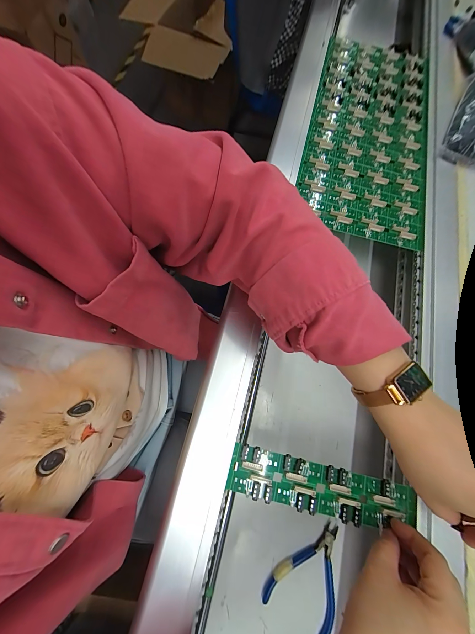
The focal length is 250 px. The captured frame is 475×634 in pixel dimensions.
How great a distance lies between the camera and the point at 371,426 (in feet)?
1.110

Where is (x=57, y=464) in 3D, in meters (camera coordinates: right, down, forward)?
(-0.141, 0.115, 0.191)

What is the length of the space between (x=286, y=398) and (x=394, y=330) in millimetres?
229

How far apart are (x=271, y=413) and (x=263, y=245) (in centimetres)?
26.3

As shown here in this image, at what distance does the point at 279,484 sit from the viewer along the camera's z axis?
23.9 centimetres

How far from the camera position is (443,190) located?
352mm

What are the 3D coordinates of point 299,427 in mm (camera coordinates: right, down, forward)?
(90, 160, 356)

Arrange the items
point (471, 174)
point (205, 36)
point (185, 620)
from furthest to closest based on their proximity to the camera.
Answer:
point (205, 36)
point (471, 174)
point (185, 620)

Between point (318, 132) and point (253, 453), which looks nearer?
point (253, 453)

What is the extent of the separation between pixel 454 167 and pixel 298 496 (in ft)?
1.600

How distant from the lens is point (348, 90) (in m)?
0.410

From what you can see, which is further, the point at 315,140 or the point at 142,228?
the point at 315,140

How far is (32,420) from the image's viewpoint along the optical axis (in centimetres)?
17.5

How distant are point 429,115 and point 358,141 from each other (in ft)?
0.479

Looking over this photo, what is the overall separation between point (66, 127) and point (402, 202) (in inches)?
15.50

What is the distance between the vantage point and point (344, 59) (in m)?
0.429

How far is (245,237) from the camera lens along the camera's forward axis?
0.181 m

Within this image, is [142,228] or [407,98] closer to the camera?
[142,228]

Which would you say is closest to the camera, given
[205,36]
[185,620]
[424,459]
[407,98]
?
[424,459]

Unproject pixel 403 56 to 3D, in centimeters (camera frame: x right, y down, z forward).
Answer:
(29.9, -47.0, 44.3)

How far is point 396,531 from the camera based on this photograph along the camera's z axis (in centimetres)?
21.6

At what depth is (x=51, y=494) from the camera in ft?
0.623

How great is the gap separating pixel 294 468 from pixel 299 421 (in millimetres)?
121
